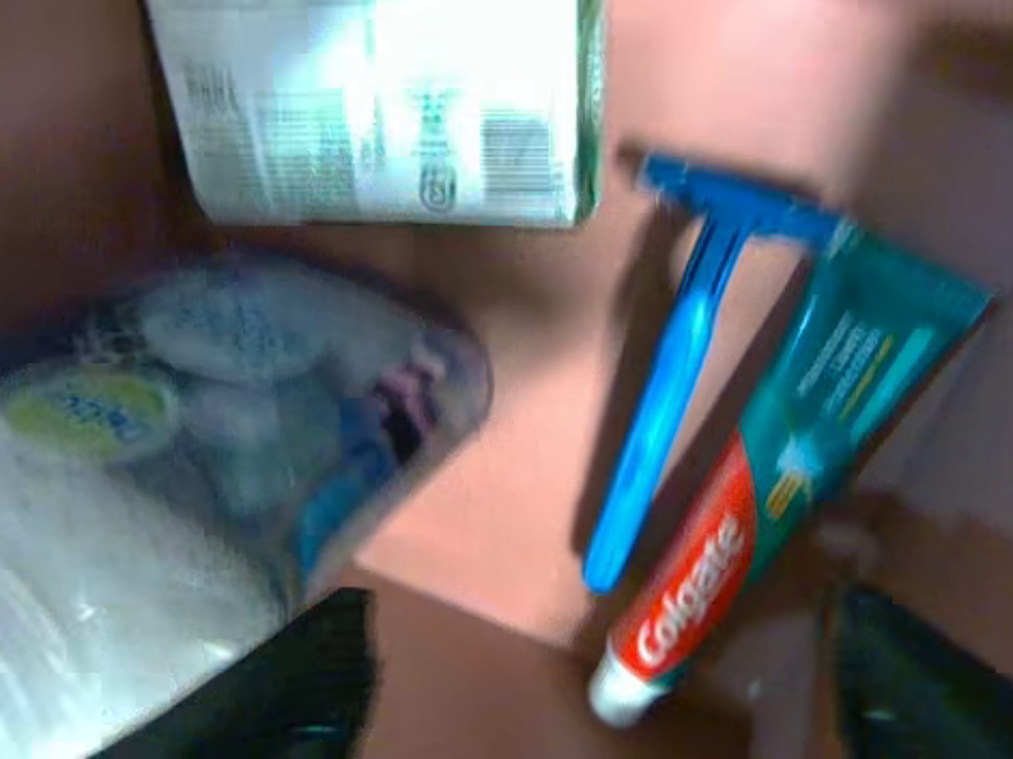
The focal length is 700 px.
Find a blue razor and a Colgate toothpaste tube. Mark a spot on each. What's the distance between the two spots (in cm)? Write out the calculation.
Blue razor: at (747, 209), depth ≈ 14.0 cm
Colgate toothpaste tube: at (891, 310), depth ≈ 14.5 cm
Gap in the image plane ≈ 3.7 cm
Depth gap = 14.5 - 14.0 = 0.5 cm
Distance = √(gap in the image plane² + depth gap²) = √(3.7² + 0.5²) = 3.7 cm
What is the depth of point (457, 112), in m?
0.131
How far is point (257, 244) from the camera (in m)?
0.174
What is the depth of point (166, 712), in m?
0.061
